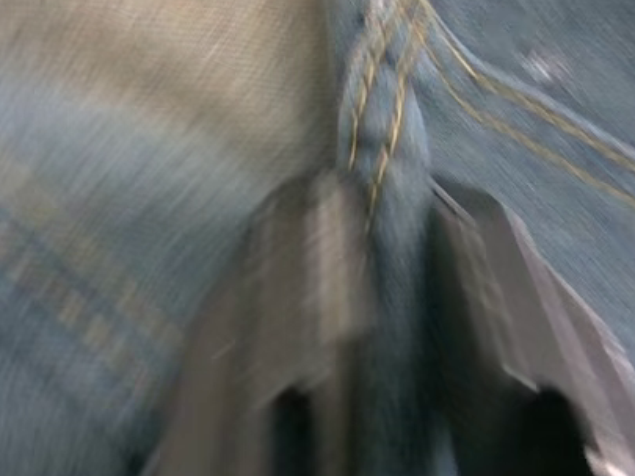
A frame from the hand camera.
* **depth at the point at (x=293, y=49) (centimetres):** 10
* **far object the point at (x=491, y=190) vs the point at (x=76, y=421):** point at (x=491, y=190)
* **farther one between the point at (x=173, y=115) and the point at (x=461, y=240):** point at (x=173, y=115)
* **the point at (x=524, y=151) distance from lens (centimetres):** 10
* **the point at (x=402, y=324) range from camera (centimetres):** 8
